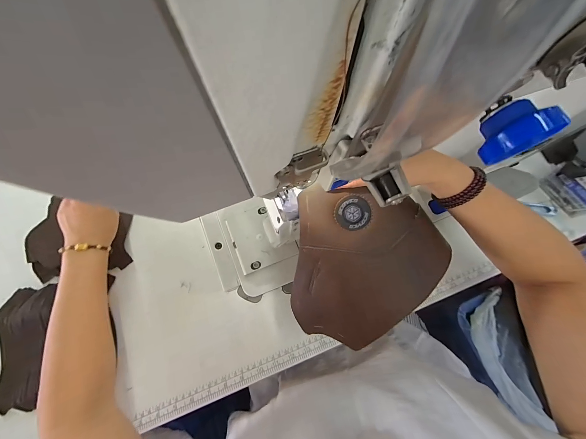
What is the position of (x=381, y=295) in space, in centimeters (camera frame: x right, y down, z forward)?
(8.9, 7.7, 25.5)

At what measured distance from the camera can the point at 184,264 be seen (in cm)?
43.7

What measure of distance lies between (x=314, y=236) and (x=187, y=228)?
0.935 ft

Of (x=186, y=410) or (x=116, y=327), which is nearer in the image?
(x=186, y=410)

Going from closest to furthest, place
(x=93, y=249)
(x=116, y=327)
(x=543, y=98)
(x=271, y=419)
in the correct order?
(x=543, y=98) < (x=271, y=419) < (x=93, y=249) < (x=116, y=327)

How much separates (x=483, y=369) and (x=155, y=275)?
0.653 metres

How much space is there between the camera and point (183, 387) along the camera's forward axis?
1.228 ft

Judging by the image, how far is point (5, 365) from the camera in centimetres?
38.1

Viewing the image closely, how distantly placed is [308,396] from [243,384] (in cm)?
11.4

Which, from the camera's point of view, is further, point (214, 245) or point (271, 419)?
point (214, 245)

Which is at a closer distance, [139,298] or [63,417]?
[63,417]

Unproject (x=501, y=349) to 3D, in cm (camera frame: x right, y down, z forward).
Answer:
(44.0, 27.4, 53.3)

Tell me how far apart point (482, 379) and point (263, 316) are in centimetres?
47.3

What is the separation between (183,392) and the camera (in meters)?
0.372

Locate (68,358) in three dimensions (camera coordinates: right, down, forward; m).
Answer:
(-0.242, 0.151, 0.273)

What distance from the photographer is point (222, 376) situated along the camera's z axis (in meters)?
0.379

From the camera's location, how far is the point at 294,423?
10.68 inches

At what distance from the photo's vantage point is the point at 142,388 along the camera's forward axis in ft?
1.221

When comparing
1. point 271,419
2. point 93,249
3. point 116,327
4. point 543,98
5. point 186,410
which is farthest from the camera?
point 116,327

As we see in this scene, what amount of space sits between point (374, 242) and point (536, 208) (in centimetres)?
39.5

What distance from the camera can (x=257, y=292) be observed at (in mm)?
418

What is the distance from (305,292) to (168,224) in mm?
304

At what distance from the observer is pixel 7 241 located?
0.442 meters
